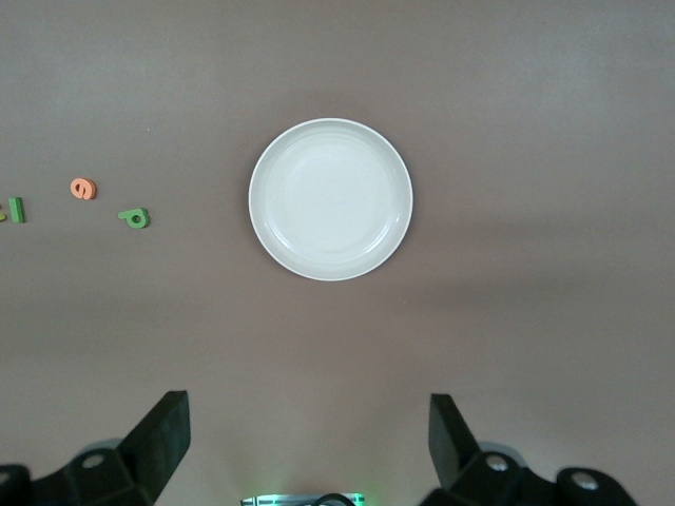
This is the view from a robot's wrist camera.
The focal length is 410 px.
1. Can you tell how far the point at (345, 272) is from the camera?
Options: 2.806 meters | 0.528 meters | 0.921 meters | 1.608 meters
0.528 meters
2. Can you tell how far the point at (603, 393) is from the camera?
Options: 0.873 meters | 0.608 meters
0.608 meters
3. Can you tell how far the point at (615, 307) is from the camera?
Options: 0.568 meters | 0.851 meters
0.568 meters
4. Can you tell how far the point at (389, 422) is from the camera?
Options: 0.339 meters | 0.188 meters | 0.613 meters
0.613 meters
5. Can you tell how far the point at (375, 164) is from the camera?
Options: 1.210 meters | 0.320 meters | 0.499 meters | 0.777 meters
0.499 meters
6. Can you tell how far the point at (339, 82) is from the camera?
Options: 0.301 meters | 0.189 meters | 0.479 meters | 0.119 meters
0.479 meters
